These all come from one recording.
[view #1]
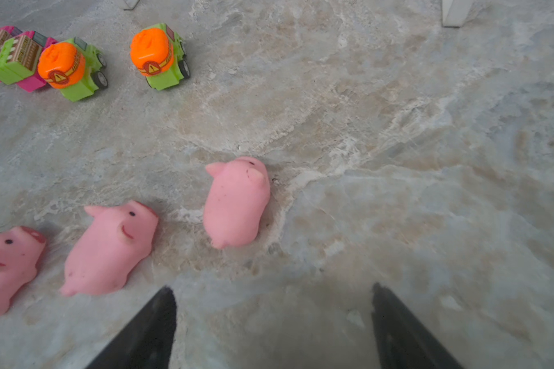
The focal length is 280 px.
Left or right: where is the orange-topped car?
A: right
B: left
B
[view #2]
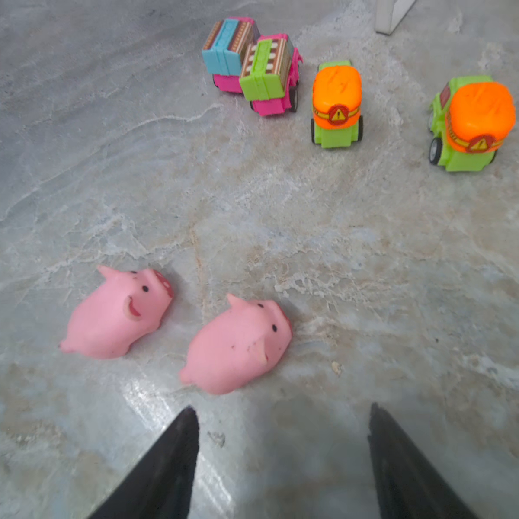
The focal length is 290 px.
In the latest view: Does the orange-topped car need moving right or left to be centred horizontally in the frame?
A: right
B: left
B
